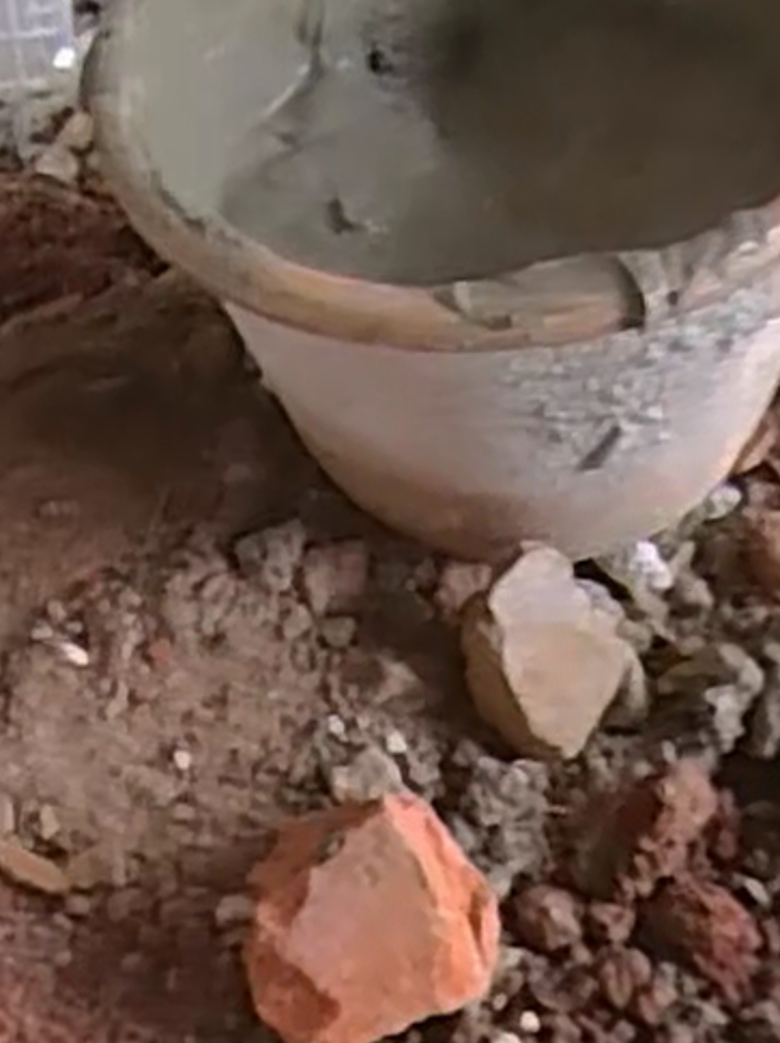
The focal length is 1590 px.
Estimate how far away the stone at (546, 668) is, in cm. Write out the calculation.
Opposite edges: (469, 599), (598, 729)
True size: about 6.6 cm
Size in pixels = sqrt((598 - 469)^2 + (729 - 599)^2) = 183 px
Distance = focal length * true size / size in pixels = 1590 * 6.6 / 183 = 57.3 cm
